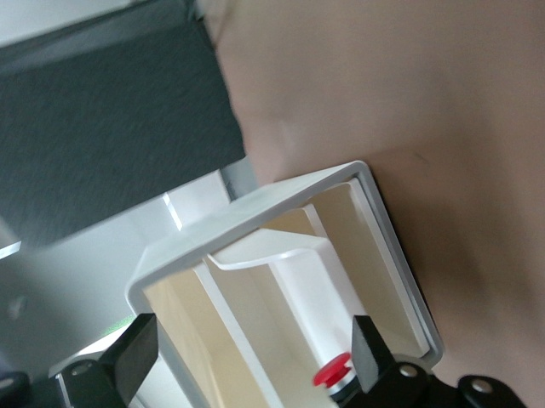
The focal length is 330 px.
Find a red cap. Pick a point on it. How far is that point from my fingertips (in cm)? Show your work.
Where the fingertips would meet: pixel (254, 332), depth ≈ 16.4 cm
Red cap: pixel (332, 372), depth ≈ 26.2 cm
Forward = object depth − fingertip depth = 26.2 − 16.4 = 9.8 cm
Right of the fingertips ≈ 5.6 cm
Down from the fingertips ≈ 7.0 cm
Distance = √(forward² + right² + down²) = √(9.8² + 5.6² + 7.0²) = 13.3 cm
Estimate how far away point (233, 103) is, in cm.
70.2
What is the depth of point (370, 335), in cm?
13.0
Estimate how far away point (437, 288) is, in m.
0.378
